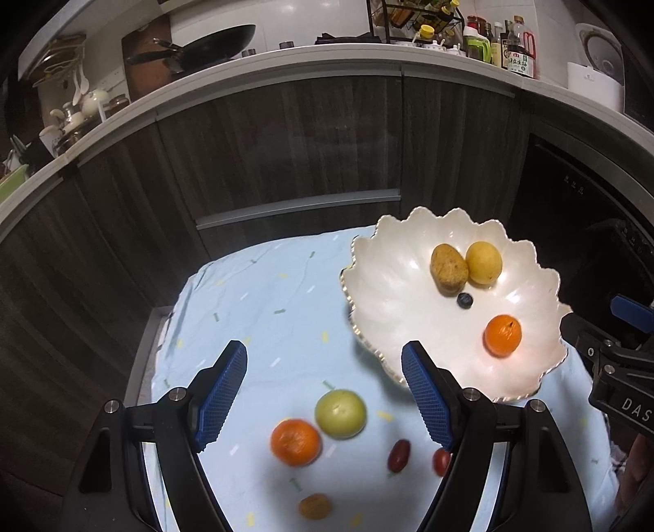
The surface at (249, 195) sits deeper in the scene than the green fruit at pixel (340, 413), by 41.8 cm.
The z-distance from the camera to the orange mandarin at pixel (295, 442) is 17.7 cm.
From where the picture was taken, the surface at (317, 109) is about 46.5 cm away.
The depth at the surface at (213, 382) is 7.8 cm.
Going straight from the green fruit at pixel (340, 413) to the orange mandarin at pixel (295, 442) covers 4.6 cm.
Between the surface at (258, 279) and the surface at (369, 288), the one lying at greater depth is the surface at (258, 279).
In this image, the depth of the surface at (476, 335) is roughly 25.3 cm.
